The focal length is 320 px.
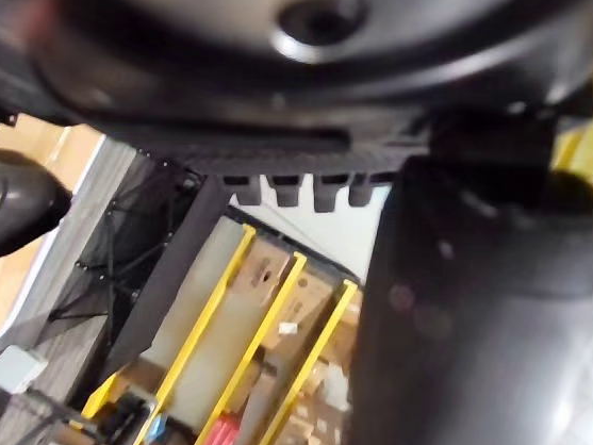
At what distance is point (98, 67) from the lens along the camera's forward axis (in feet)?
0.152

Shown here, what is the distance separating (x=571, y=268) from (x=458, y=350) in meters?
0.019

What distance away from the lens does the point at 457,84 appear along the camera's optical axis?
0.046 metres

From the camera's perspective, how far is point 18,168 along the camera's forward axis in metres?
0.381

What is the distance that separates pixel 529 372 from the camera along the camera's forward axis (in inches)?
1.83

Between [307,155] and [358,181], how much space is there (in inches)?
1.59

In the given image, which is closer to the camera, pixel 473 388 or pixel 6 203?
pixel 473 388

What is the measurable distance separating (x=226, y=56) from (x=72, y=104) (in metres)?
0.025

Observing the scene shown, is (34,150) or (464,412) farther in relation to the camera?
(34,150)

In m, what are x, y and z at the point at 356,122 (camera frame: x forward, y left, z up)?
(0.053, -0.010, 0.016)

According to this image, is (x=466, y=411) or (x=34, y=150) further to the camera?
(x=34, y=150)

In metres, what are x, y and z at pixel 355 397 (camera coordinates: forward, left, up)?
(0.070, -0.013, -0.040)

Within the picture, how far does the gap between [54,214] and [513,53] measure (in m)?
0.532

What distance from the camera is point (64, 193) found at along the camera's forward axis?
0.456 m

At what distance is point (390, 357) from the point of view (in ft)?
0.191

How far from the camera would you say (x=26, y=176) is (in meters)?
0.390

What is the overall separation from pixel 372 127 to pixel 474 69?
0.62 inches

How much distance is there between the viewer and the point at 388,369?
58 mm

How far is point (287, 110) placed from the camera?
0.166 feet

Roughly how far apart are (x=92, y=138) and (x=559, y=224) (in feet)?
1.946

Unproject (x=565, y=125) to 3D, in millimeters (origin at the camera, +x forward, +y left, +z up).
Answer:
(52, -43, 16)
